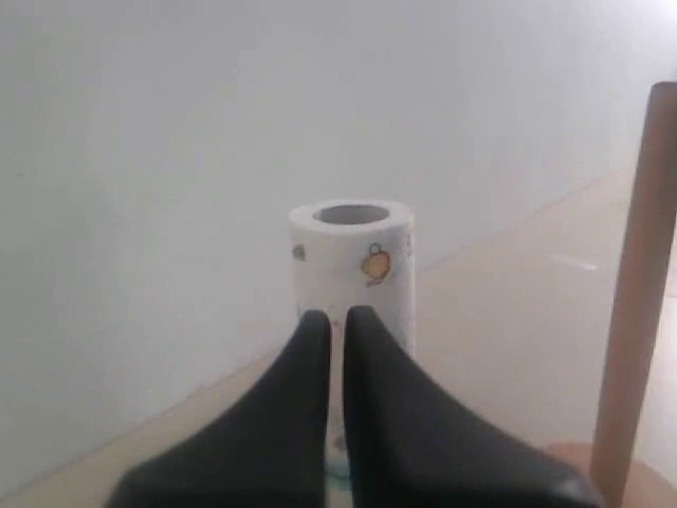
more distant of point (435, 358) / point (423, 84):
point (423, 84)
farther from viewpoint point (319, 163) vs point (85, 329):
point (319, 163)
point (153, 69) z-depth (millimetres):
433
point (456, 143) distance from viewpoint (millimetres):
829
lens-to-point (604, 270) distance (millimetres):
862
